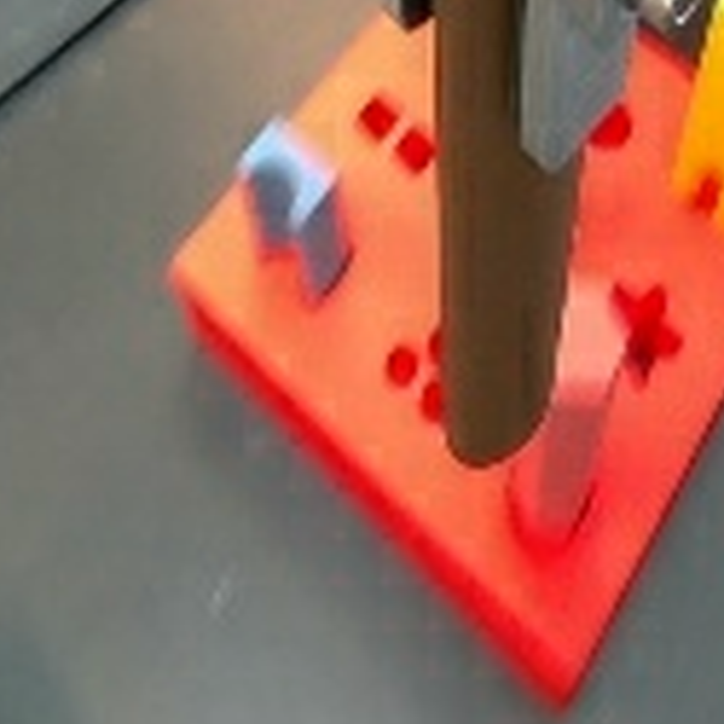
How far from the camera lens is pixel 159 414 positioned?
0.464 metres

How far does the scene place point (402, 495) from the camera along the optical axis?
0.385 metres

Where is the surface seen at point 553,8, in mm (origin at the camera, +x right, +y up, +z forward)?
(26, 36, 118)

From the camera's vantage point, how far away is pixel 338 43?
0.535 meters

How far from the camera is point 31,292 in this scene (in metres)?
0.495

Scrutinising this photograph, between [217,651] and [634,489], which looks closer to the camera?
[634,489]

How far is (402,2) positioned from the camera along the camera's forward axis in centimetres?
15.0

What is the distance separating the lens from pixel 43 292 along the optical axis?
49.4 cm

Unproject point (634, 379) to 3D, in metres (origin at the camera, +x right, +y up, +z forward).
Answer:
(0.121, -0.006, 0.394)

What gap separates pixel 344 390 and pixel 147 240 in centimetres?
15.6

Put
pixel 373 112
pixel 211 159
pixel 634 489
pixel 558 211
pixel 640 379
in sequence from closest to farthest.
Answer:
pixel 558 211, pixel 634 489, pixel 640 379, pixel 373 112, pixel 211 159

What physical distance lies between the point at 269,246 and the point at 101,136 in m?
0.157

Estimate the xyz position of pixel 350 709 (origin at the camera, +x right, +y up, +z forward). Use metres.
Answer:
(-0.004, -0.111, 0.408)

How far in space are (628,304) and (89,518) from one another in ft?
0.865

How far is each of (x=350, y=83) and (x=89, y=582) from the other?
8.56 inches

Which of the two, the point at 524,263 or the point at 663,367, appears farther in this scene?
the point at 663,367

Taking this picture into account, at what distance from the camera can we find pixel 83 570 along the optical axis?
0.441 meters

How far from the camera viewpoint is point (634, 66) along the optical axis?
451mm

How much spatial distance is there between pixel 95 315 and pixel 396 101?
0.582 ft

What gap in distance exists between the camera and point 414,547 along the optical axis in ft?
1.350

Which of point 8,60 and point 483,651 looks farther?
point 8,60

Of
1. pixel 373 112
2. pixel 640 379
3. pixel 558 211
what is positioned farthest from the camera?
pixel 373 112
